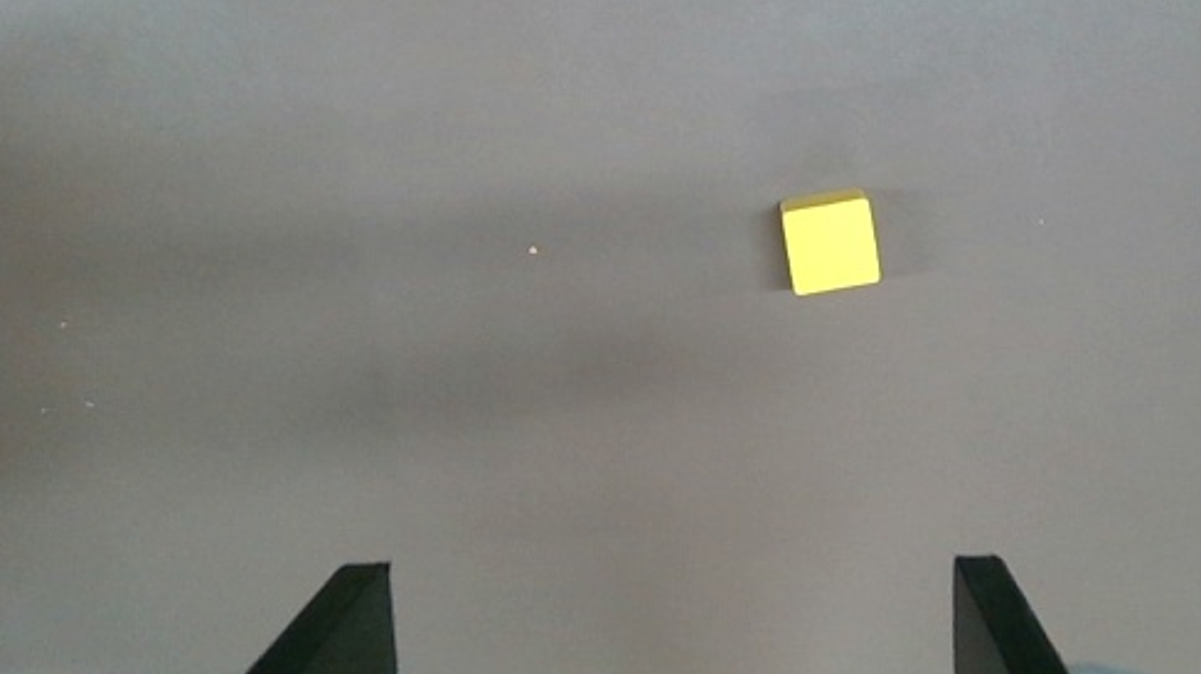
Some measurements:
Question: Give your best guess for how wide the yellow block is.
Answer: 2.1 inches

